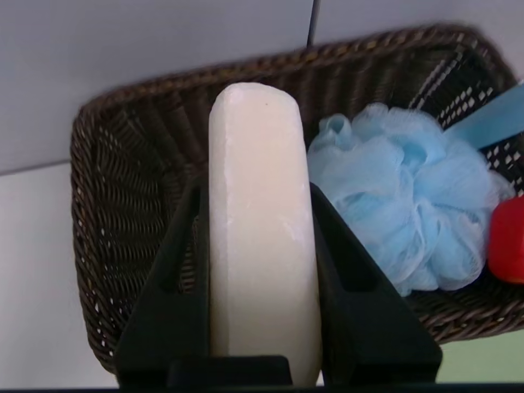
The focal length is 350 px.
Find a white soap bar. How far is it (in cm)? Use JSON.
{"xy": [265, 298], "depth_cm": 8.5}
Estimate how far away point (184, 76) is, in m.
0.251
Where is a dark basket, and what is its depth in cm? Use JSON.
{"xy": [432, 69], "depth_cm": 26.0}
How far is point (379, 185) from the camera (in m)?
0.189
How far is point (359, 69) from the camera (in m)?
0.257
